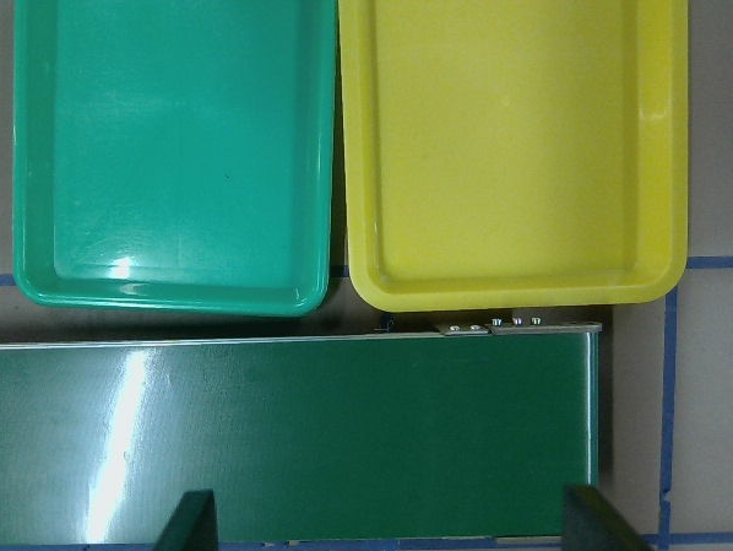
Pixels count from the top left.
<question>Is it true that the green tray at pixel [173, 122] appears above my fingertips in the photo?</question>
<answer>yes</answer>
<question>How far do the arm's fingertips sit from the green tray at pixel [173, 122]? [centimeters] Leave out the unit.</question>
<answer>39.6</answer>
